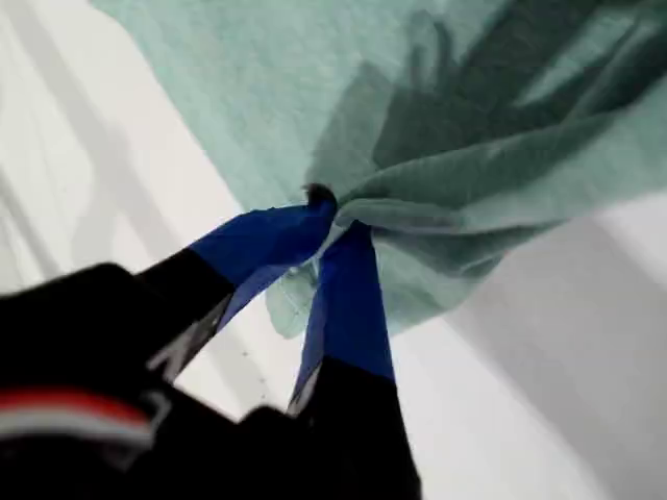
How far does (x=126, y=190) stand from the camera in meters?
0.281

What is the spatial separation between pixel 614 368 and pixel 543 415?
0.099 feet

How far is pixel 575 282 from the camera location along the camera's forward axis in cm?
14.0

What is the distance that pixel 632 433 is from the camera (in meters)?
0.147

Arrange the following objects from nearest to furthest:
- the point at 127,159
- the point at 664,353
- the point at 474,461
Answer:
1. the point at 664,353
2. the point at 474,461
3. the point at 127,159

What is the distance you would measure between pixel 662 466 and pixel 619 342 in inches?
1.61

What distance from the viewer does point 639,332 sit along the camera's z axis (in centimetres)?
13.4

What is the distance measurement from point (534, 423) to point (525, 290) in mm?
48

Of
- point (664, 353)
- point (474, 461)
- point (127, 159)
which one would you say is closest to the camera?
point (664, 353)

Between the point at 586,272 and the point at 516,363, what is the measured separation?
3.8cm

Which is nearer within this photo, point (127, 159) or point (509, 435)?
point (509, 435)

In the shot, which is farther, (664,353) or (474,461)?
(474,461)

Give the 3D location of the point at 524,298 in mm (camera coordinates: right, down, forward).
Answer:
(57, 14, 150)

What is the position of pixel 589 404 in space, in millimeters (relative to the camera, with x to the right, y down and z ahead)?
(76, 45, 151)

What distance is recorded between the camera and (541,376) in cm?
15.7

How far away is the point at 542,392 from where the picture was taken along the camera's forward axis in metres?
0.159

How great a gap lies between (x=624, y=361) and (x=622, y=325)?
1.1 cm

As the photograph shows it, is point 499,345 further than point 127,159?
No

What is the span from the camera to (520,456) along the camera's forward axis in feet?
0.572

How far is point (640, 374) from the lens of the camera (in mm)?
138

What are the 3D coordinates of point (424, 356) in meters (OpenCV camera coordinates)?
(0.034, 0.038, 0.182)

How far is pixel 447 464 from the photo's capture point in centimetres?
19.6
